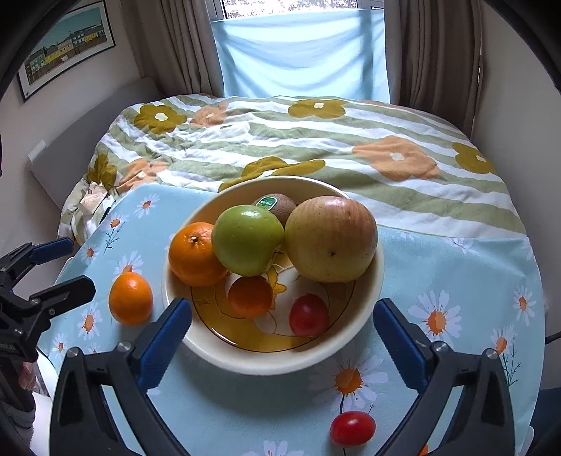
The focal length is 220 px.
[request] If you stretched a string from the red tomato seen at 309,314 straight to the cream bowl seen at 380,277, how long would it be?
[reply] Roughly 2.4in
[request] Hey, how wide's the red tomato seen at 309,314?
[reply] Roughly 1.1in
